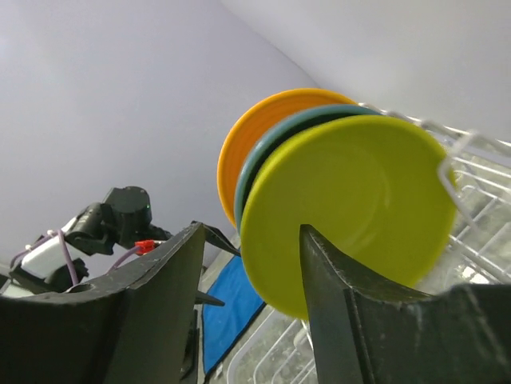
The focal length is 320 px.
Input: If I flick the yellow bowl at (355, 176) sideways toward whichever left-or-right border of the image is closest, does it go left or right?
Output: right
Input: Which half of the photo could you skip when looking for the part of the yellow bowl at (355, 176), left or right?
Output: left
